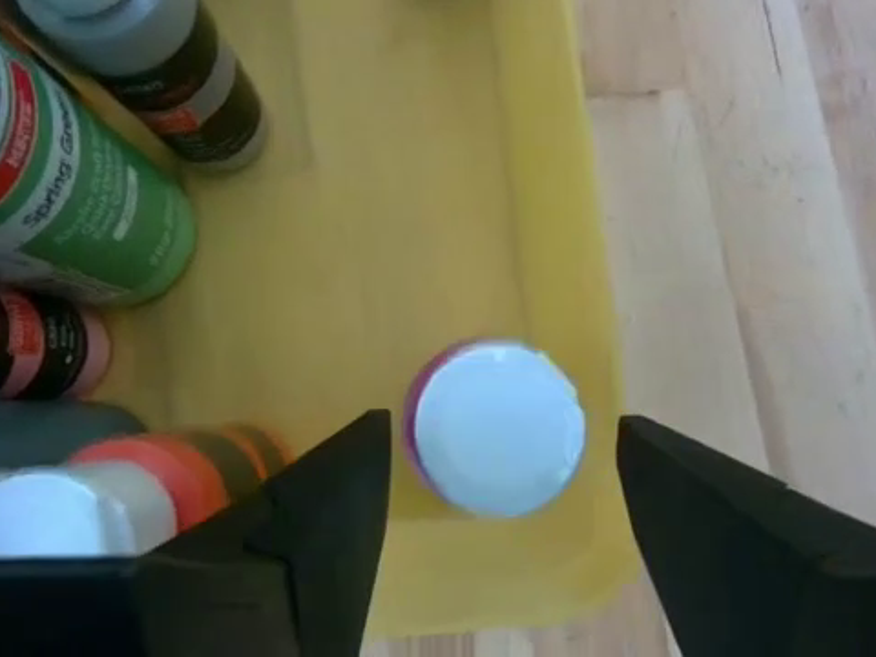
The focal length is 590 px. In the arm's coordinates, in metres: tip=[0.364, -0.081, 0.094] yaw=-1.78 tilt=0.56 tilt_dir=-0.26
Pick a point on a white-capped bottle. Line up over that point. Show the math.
White-capped bottle: at (491, 420)
Spot straight below the gripper: (507, 438)
Gap right in the image ≈ -0.003 m
Gap up in the image ≈ 0.003 m
Image right, in the arm's axes = (cos(yaw), sin(yaw)) = (cos(-1.78), sin(-1.78)) = (-0.208, -0.978)
Image up, in the arm's axes = (-sin(yaw), cos(yaw)) = (0.978, -0.208)
Move = gap right × image right + gap up × image up = -0.003 × (-0.208, -0.978) + 0.003 × (0.978, -0.208) = (0.004, 0.002) m
Goal = tip + move = (0.364, -0.081) + (0.004, 0.002) = (0.368, -0.079) m
Length of the move = √(0.004² + 0.002²) = 0.004 m
Lined up before moving (within 0.02 m)? 0.004 < 0.02, so yes
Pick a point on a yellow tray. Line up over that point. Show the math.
Yellow tray: at (409, 218)
Spot straight below the gripper: (507, 438)
Gap right in the image ≈ -0.022 m
Gap up in the image ≈ 0.076 m
Image right, in the arm's axes = (cos(yaw), sin(yaw)) = (cos(-1.78), sin(-1.78)) = (-0.208, -0.978)
Image up, in the arm's axes = (-sin(yaw), cos(yaw)) = (0.978, -0.208)
Move = gap right × image right + gap up × image up = -0.022 × (-0.208, -0.978) + 0.076 × (0.978, -0.208) = (0.079, 0.006) m
Goal = tip + move = (0.364, -0.081) + (0.079, 0.006) = (0.443, -0.075) m
Length of the move = √(0.079² + 0.006²) = 0.079 m
Lined up before moving (within 0.02 m)? 0.079 ≥ 0.02, so no
